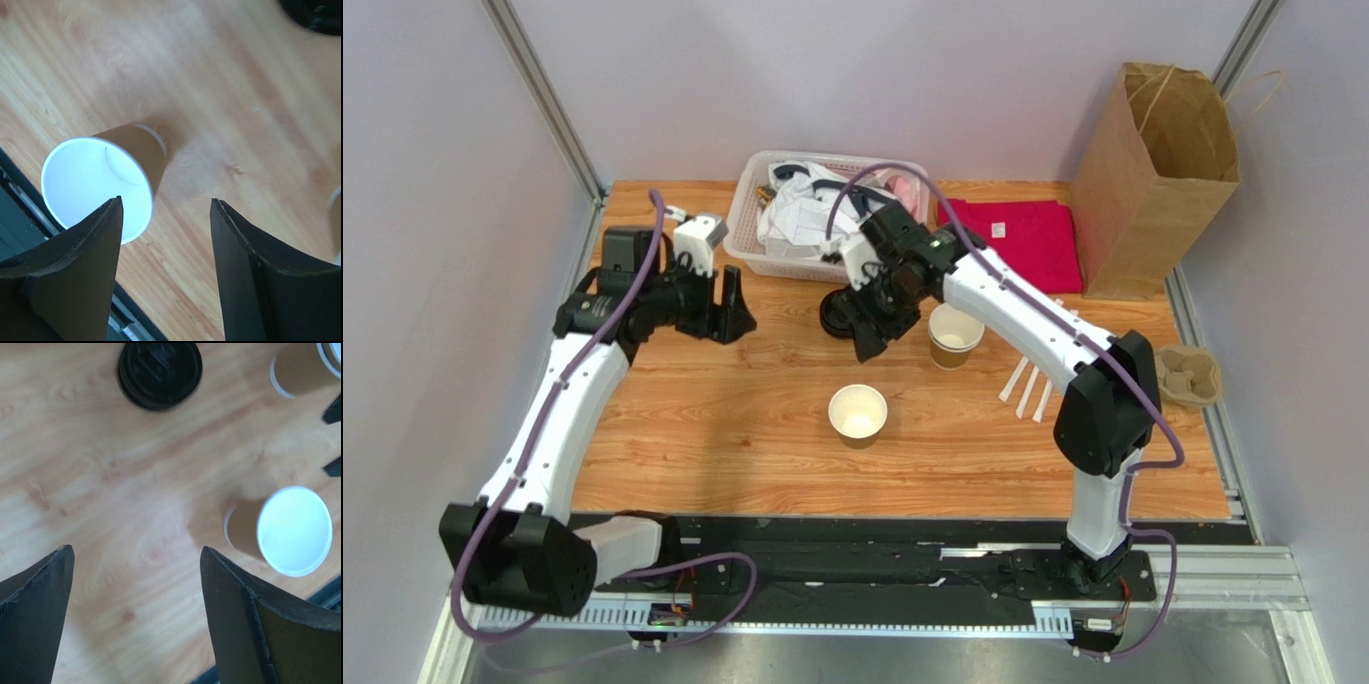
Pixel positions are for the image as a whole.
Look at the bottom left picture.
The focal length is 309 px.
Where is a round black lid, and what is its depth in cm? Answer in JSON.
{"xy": [159, 371], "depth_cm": 33.6}
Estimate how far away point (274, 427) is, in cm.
40.7
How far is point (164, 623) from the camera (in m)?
0.372
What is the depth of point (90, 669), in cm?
35.1
